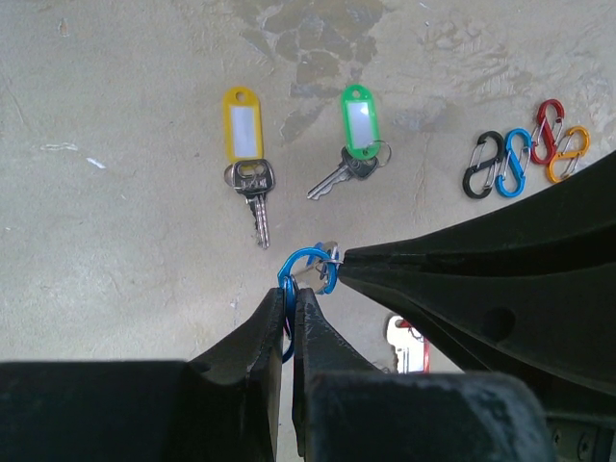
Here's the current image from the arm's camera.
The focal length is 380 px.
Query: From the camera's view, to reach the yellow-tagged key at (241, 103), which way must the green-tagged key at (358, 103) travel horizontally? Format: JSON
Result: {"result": "left"}
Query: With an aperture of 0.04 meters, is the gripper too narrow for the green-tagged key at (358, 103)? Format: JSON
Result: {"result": false}
